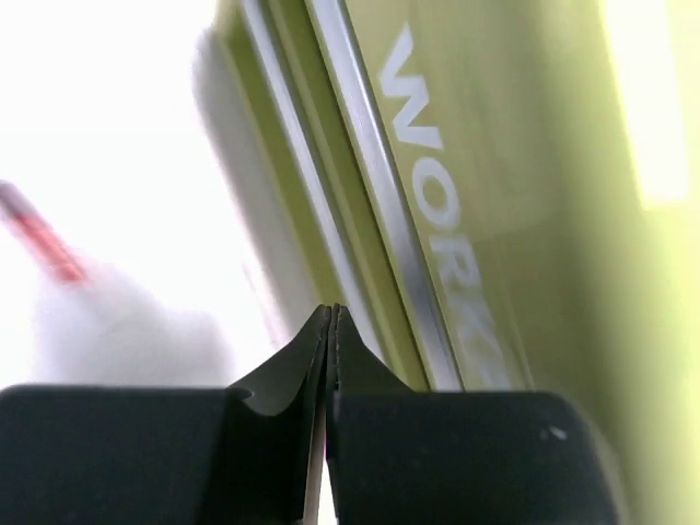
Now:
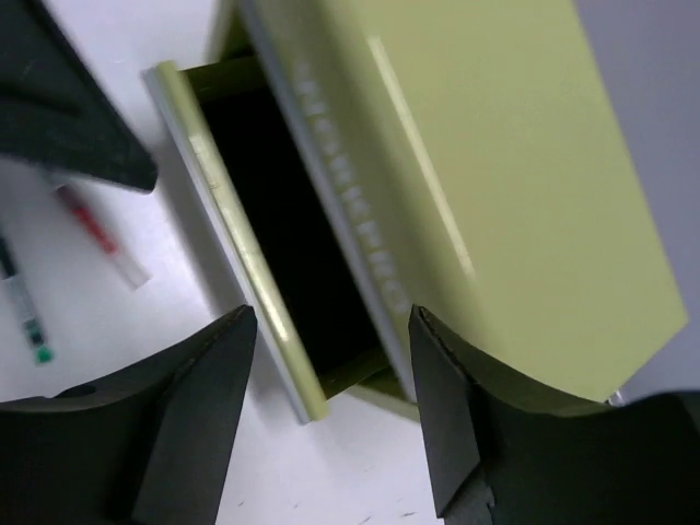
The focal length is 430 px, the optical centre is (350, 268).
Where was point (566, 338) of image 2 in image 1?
out of view
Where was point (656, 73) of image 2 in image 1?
out of view
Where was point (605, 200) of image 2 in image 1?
out of view
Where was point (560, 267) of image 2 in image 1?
out of view
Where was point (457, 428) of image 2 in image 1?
on the gripper
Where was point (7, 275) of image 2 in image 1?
out of view
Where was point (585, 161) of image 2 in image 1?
out of view
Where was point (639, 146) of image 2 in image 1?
out of view
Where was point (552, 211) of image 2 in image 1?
out of view
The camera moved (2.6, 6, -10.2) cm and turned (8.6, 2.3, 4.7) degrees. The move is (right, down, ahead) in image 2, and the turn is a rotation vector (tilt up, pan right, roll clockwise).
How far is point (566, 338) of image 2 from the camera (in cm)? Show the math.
In image 1: out of view, so can't triangulate
Depth by eye ≈ 19.6 cm
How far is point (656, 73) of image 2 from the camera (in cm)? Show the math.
In image 1: out of view, so can't triangulate
Depth by eye ≈ 36.5 cm
